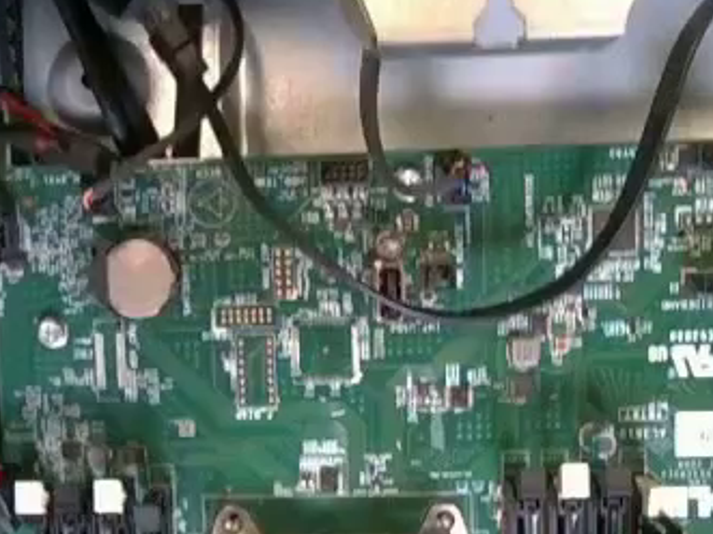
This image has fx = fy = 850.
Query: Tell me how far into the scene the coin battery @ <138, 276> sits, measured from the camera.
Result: It's roughly 21 cm from the lens.
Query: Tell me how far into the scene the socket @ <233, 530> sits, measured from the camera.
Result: It's roughly 22 cm from the lens.
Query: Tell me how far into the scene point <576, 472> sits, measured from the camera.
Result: It's roughly 21 cm from the lens.
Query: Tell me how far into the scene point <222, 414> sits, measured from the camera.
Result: It's roughly 22 cm from the lens.
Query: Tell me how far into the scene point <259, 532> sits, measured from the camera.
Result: It's roughly 22 cm from the lens.
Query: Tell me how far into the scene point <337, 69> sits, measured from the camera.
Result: It's roughly 23 cm from the lens.
